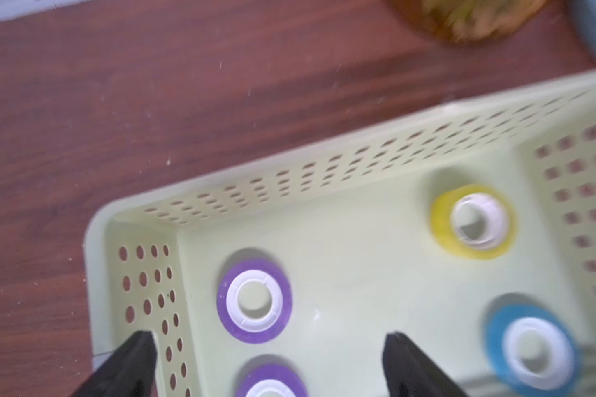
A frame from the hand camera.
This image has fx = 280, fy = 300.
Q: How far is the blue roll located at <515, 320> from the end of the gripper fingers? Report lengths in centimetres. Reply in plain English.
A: My estimate: 19.2 centimetres.
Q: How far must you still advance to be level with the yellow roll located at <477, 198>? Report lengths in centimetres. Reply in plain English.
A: Approx. 10.8 centimetres.
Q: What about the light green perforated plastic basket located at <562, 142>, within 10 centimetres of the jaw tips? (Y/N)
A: N
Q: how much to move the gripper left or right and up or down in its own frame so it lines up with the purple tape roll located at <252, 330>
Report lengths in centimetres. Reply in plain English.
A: Go 1.3 centimetres to the left and 8.8 centimetres down.
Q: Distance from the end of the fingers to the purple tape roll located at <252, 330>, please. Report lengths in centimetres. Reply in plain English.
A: The gap is 11.0 centimetres.
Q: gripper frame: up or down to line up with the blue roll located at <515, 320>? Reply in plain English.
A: In gripper coordinates, the vertical direction toward the blue roll located at <515, 320> is down.
